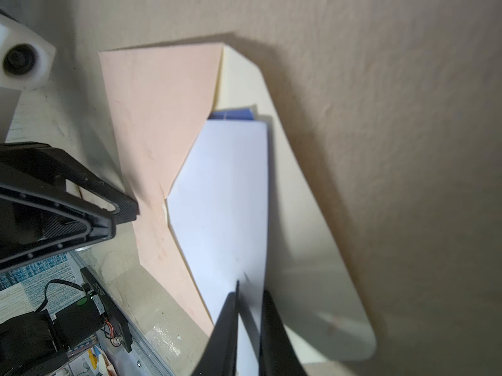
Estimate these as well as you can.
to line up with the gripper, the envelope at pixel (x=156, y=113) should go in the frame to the right.
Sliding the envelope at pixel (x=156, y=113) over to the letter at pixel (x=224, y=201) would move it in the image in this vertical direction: down.
